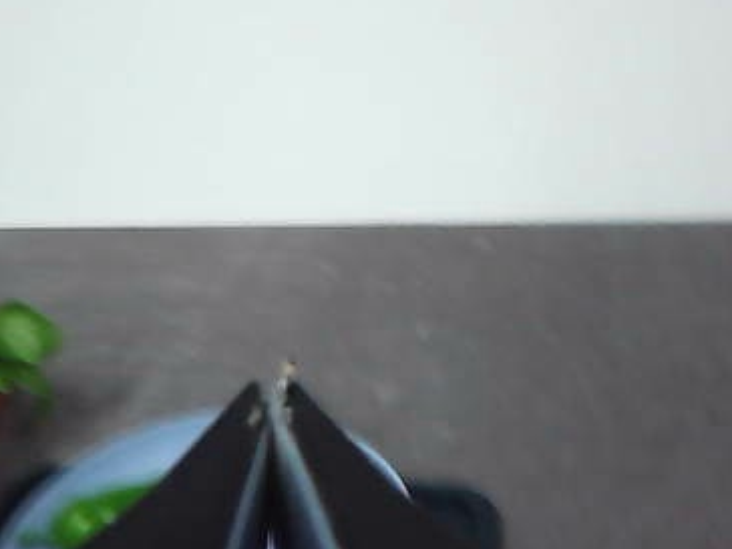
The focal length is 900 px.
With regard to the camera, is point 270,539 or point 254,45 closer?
point 270,539

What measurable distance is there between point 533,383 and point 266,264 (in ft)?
0.885

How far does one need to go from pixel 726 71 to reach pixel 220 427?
0.700m

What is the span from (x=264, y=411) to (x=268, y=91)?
2.227 feet

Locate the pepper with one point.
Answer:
(91, 515)

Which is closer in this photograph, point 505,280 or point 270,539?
point 270,539

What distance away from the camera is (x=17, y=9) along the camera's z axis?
2.476ft

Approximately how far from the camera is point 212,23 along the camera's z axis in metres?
0.744

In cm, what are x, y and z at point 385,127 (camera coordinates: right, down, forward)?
(1.6, -12.6, 77.5)

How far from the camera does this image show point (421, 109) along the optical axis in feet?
2.504

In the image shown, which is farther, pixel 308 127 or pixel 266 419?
pixel 308 127

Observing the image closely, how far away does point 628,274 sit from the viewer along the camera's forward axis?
0.710 meters

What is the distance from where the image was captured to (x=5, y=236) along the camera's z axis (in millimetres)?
855

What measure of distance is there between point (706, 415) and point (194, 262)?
0.421m

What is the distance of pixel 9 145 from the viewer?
2.692ft

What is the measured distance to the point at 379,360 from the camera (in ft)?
2.037

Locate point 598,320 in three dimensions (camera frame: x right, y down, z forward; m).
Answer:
(0.159, 0.031, 0.651)

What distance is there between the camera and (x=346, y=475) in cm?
10.1
